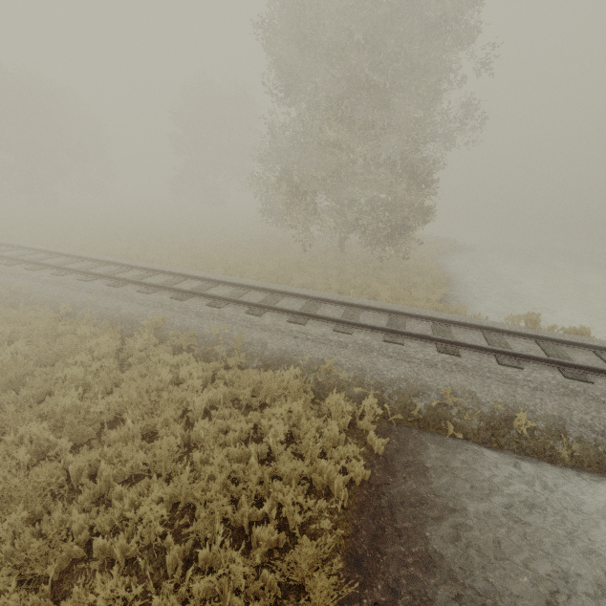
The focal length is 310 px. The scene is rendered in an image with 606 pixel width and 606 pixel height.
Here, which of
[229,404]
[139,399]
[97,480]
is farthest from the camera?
[229,404]

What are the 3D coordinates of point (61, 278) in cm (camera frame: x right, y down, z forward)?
(-900, -90, 1142)

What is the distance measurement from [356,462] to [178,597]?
116 inches

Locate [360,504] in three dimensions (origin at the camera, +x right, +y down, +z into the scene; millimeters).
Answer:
(886, 3095, 4694)

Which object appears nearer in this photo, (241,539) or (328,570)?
(328,570)

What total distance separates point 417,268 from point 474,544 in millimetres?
15219

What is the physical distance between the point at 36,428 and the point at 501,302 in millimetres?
17234

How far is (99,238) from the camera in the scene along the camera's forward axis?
20477mm

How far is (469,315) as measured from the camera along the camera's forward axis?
12.7 meters

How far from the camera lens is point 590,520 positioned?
4.81 meters

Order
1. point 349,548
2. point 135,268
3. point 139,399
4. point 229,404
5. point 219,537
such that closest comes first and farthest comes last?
1. point 219,537
2. point 349,548
3. point 139,399
4. point 229,404
5. point 135,268

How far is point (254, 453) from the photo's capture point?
506cm

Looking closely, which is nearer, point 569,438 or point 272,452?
point 272,452

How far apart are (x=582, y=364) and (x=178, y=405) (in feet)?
30.3

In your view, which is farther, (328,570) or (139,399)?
(139,399)

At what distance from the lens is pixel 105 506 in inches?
174

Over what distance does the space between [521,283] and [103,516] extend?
22242 millimetres

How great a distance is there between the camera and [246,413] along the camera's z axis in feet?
20.9

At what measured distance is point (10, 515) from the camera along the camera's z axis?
3.71m

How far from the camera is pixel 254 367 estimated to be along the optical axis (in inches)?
298

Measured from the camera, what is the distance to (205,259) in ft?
53.6
